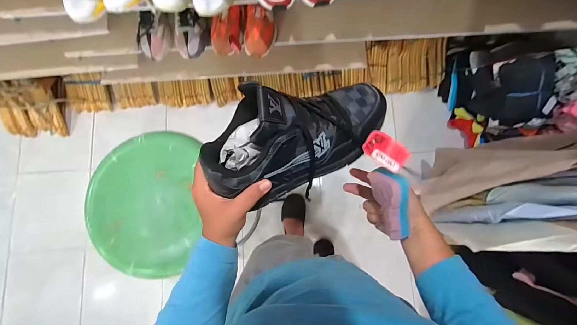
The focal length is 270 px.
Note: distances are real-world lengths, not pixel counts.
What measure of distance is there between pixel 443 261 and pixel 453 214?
0.610m

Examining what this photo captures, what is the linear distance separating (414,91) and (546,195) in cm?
87.5

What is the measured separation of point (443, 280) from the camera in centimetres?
39.9

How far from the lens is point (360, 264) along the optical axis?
1.255 metres

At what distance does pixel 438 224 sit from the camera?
993 millimetres

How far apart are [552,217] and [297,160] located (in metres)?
0.617

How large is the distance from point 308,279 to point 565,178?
622 millimetres

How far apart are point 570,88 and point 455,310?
106.8 cm

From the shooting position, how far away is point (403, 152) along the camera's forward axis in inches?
15.10

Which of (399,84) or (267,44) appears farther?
(399,84)

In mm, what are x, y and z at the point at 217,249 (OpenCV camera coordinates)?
(-97, 119, 369)

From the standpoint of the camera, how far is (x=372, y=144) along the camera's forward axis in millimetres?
385

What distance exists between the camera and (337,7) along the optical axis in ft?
3.130

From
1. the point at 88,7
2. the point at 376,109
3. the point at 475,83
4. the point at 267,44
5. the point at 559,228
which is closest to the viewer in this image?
the point at 376,109

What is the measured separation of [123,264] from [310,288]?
0.466 metres

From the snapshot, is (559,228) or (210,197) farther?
(559,228)

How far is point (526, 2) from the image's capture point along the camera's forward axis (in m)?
1.110

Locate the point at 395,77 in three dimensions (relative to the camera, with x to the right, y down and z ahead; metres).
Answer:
(0.539, -0.425, 1.357)

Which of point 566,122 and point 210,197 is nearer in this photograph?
point 210,197

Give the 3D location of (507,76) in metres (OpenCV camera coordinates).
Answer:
(0.864, -0.339, 1.067)

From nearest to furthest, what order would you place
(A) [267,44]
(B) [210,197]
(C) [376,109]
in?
(B) [210,197] < (C) [376,109] < (A) [267,44]

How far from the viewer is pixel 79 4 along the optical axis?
2.182 feet

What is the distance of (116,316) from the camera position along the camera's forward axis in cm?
149.1
